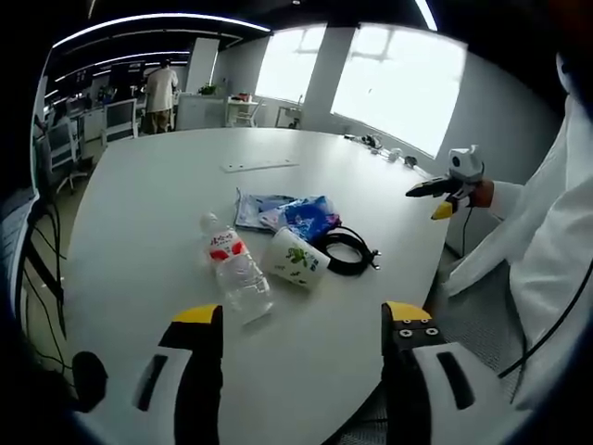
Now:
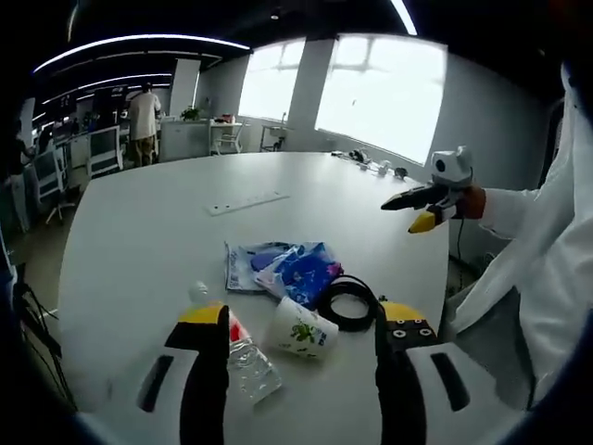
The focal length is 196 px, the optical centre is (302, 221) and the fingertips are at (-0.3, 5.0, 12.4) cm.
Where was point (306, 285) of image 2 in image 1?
[306, 227]
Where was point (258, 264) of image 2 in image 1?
[264, 209]
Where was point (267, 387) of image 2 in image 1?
[259, 308]
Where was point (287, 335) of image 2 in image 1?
[283, 257]
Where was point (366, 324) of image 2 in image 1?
[359, 269]
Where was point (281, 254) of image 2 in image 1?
[286, 204]
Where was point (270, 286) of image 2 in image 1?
[273, 224]
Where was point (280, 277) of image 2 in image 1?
[283, 214]
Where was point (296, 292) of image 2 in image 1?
[296, 231]
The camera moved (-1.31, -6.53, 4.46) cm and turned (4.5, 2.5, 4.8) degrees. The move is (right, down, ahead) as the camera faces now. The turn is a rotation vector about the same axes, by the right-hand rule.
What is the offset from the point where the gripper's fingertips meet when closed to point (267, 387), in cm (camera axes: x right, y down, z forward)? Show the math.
Match in image 1: (259, 308)
Lens distortion: too large to triangulate
Depth ≈ 16.6 cm
Right of the camera ≈ -4.2 cm
Down from the camera ≈ 19.6 cm
Offset = (right, down, depth) - fingertips = (-4.2, 19.6, 16.6) - (-0.3, 5.0, 12.4) = (-3.9, 14.6, 4.2) cm
Between the fingers? no
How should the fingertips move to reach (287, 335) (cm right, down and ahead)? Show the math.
Match in image 1: (283, 257)
Lens distortion: too large to triangulate
Depth ≈ 19.9 cm
Right of the camera ≈ -1.7 cm
Down from the camera ≈ 13.2 cm
Offset = (right, down, depth) - fingertips = (-1.7, 13.2, 19.9) - (-0.3, 5.0, 12.4) = (-1.4, 8.2, 7.5) cm
Between the fingers? no
